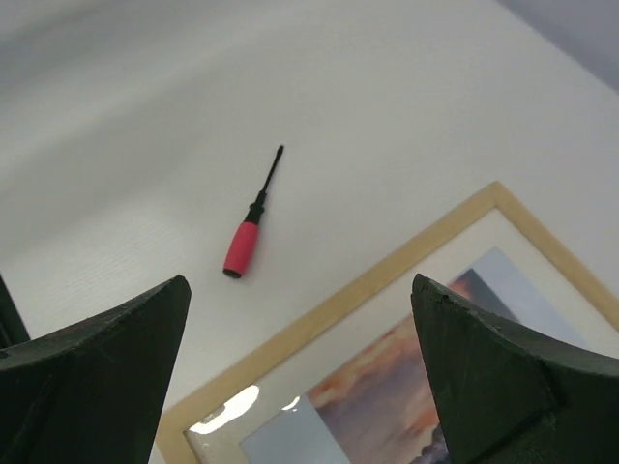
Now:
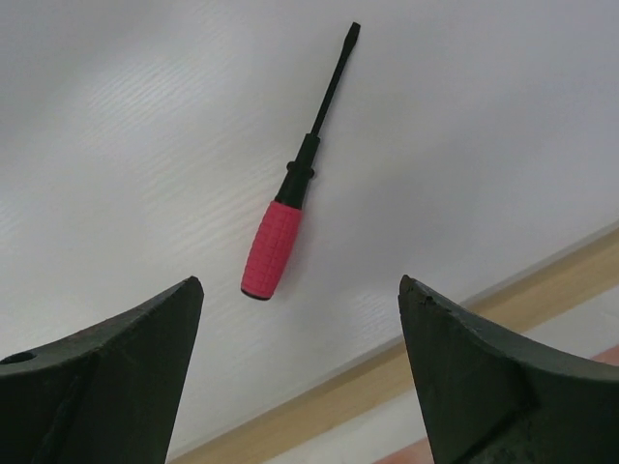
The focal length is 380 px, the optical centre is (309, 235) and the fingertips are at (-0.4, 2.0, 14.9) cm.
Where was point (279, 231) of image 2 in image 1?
[248, 237]
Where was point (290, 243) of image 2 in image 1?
[253, 245]
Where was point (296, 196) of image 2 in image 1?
[256, 220]
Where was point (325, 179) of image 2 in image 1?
[271, 213]
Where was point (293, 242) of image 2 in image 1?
[254, 245]
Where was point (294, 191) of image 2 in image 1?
[255, 217]
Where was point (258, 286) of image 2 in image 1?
[235, 263]
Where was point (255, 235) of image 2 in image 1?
[233, 238]
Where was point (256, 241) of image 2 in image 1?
[234, 241]
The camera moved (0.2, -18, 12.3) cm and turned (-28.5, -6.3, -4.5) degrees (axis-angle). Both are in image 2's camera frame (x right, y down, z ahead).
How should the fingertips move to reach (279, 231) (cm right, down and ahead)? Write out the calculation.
Same point in image 1: (248, 237)
Lens distortion: small
With the camera's turn undone = (248, 237) rotated by (28.5, 6.3, 4.5) degrees = (294, 29)
Disparity in y = 29 - 231 = -202 px
Pixels from centre = 29 - 235 = -206 px
Depth = (focal length * move down - pixels from centre * move ahead) / disparity = (380 * (-18) - (-206) * 12.3) / (-202) = (-6840 - (-2533.8)) / (-202) = -4306.2 / (-202) = 21.3 cm
Right of the camera = (x - centre x) * depth / focal length = (279 - 309) * 21.3 / 380 = -1.7 cm
Down from the camera = (y - centre y) * depth / focal length = (231 - 235) * 21.3 / 380 = -0.2 cm
Offset = (right, down, depth) - fingertips = (-1.7, -0.2, 21.3) - (-0.4, 2.0, 14.9) = (-1.3, -2.2, 6.4) cm
If I closed now, would that point be between the fingertips? no
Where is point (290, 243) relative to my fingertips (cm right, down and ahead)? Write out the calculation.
Same point in image 1: (253, 245)
Lens distortion: small
With the camera's turn undone = (253, 245) rotated by (28.5, 6.3, 4.5) degrees = (299, 39)
Disparity in y = 39 - 243 = -204 px
Pixels from centre = 39 - 235 = -196 px
Depth = (focal length * move down - pixels from centre * move ahead) / disparity = (380 * (-18) - (-196) * 12.3) / (-204) = (-6840 - (-2410.8)) / (-204) = -4429.2 / (-204) = 21.7 cm
Right of the camera = (x - centre x) * depth / focal length = (290 - 309) * 21.7 / 380 = -1.1 cm
Down from the camera = (y - centre y) * depth / focal length = (243 - 235) * 21.7 / 380 = 0.5 cm
Offset = (right, down, depth) - fingertips = (-1.1, 0.5, 21.7) - (-0.4, 2.0, 14.9) = (-0.7, -1.5, 6.8) cm
If I closed now, would that point be between the fingertips? no
